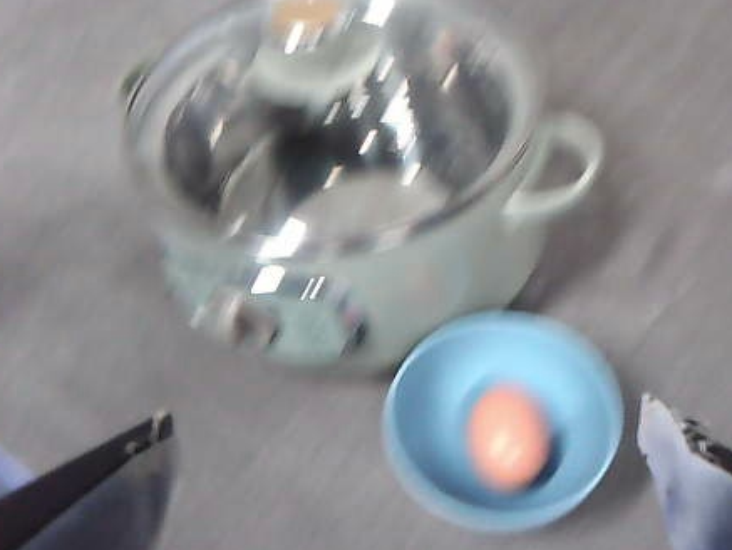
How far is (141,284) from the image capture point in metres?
0.547

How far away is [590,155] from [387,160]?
0.590 feet

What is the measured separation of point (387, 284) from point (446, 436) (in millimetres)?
99

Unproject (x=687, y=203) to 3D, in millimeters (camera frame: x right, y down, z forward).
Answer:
(223, -50, 513)

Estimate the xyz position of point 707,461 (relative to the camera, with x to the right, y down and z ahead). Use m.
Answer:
(0.051, 0.028, 0.109)

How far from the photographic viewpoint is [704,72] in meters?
0.587

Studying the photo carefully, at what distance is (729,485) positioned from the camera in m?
0.103

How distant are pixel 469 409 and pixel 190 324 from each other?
206mm

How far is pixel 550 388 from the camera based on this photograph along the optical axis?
419 millimetres

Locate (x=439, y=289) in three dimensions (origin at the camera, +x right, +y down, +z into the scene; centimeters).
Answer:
(3.9, 0.8, 39.7)

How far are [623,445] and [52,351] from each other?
373 millimetres

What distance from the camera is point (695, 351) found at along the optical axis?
0.446m

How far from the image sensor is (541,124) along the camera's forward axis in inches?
16.02

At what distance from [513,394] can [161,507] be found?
30.9 cm

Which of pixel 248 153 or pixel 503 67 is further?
pixel 248 153

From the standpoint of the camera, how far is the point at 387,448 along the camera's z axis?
44.2cm

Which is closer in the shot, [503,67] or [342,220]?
[503,67]

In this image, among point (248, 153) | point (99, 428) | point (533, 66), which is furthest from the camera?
point (248, 153)

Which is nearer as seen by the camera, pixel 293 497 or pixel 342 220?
pixel 293 497

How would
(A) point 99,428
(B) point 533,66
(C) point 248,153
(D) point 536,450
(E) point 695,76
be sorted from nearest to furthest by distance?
(D) point 536,450 → (B) point 533,66 → (A) point 99,428 → (C) point 248,153 → (E) point 695,76

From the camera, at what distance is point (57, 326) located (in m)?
0.535

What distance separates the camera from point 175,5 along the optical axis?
0.761 m

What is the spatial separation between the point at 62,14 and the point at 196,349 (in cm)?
45.2
